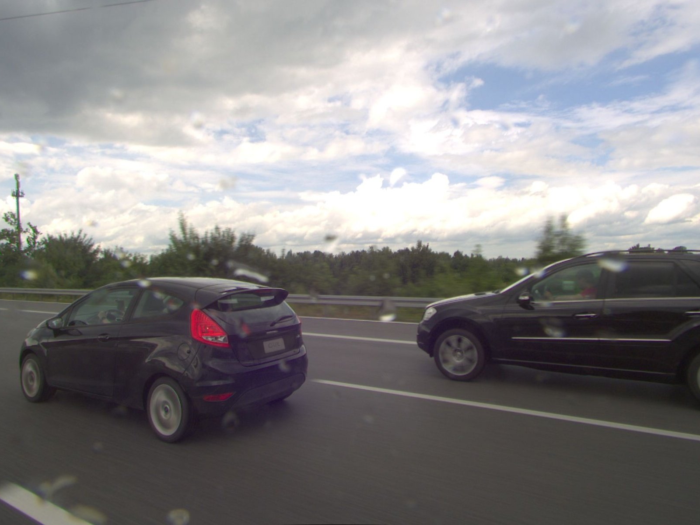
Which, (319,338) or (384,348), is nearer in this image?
(319,338)

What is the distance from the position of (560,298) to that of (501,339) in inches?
35.6

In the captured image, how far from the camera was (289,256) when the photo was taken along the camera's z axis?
2898 cm

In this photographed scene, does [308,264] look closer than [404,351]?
No

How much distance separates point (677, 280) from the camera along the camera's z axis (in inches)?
201

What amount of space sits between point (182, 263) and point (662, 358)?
82.9 feet

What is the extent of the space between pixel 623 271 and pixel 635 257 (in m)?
0.39

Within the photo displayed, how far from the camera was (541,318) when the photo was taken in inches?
223

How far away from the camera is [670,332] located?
4.99 meters

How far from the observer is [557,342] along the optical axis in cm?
556

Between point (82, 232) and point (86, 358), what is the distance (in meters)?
41.1

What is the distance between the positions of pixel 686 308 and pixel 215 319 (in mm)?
5058

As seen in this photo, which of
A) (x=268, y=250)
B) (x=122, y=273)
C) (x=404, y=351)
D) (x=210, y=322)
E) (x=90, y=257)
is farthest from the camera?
(x=90, y=257)

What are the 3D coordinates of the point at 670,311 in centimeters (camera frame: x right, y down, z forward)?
(359, 53, 498)

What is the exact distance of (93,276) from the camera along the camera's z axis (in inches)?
1445

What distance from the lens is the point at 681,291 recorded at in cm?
509

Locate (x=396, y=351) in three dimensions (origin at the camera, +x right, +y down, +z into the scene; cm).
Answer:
(92, 170, 860)

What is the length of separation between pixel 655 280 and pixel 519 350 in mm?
1782

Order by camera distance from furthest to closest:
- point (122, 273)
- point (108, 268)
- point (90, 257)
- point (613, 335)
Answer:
point (90, 257) > point (108, 268) > point (122, 273) > point (613, 335)

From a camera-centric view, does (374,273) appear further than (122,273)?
No

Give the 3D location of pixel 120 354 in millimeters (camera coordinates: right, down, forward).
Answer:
(-2263, 865, 4111)

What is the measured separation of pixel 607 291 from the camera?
560 cm

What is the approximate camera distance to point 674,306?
16.3ft
